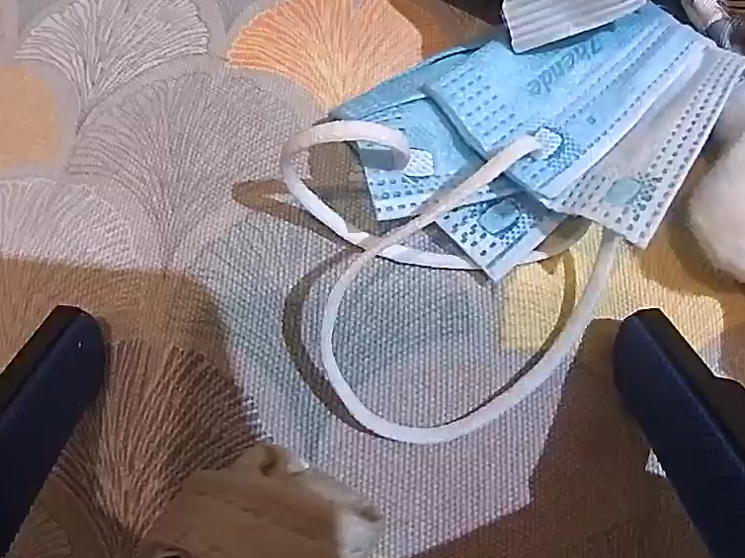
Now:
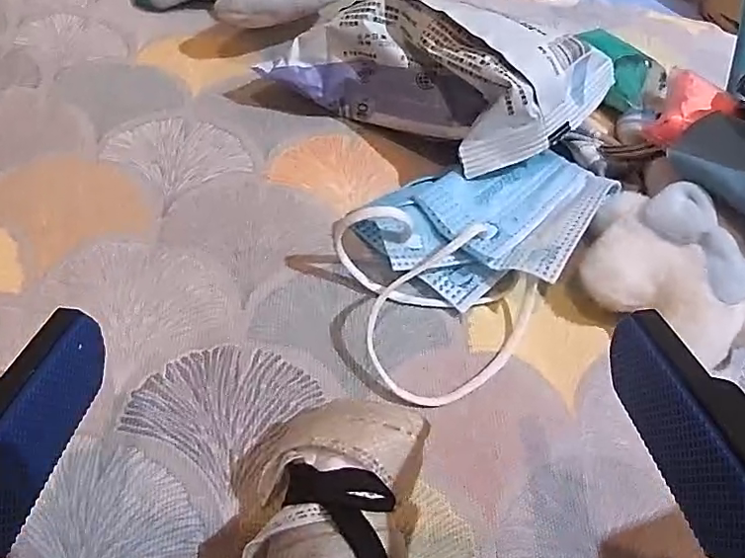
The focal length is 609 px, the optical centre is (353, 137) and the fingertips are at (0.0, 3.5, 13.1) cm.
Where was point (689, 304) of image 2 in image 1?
out of view
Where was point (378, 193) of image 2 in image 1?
[386, 73]
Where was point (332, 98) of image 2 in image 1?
out of view
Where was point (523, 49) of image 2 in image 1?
out of view
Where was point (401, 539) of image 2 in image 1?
out of view
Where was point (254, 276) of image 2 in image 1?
[184, 220]
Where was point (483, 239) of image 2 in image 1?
[535, 160]
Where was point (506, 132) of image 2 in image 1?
out of view
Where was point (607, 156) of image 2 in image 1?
[733, 14]
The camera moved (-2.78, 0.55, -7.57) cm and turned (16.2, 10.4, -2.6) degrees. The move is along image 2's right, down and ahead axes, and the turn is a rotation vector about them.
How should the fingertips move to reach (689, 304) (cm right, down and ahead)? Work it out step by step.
In image 1: out of view, so can't triangulate
Depth ≈ 16.4 cm
Right of the camera ≈ 10.5 cm
Down from the camera ≈ 5.2 cm
From the fingertips = (right, down, depth) - fingertips = (10.5, 5.2, 16.4) - (0.0, 3.5, 13.1) = (10.5, 1.7, 3.3) cm
Between the fingers? no
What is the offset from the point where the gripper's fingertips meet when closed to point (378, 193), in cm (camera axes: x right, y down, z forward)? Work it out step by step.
In image 1: (386, 73)
Lens distortion: small
Without the rotation = (386, 73) rotated by (-16.2, -10.4, 2.6) degrees = (273, 246)
Disparity in x = 273 - 378 = -105 px
Pixels from centre = 273 - 353 = -80 px
Depth = (focal length × move right - pixels from centre × move ahead) / disparity = (609 × (-2.78) - (-80) × (-7.57)) / (-105) = (-1693.02 - 605.6) / (-105) = -2298.62 / (-105) = 21.9 cm
Right of the camera = (x - centre x) × depth / focal length = (378 - 353) × 21.9 / 609 = 0.9 cm
Down from the camera = (y - centre y) × depth / focal length = (193 - 137) × 21.9 / 609 = 2.0 cm
From the fingertips = (right, down, depth) - fingertips = (0.9, 2.0, 21.9) - (0.0, 3.5, 13.1) = (0.9, -1.5, 8.8) cm
Between the fingers? no
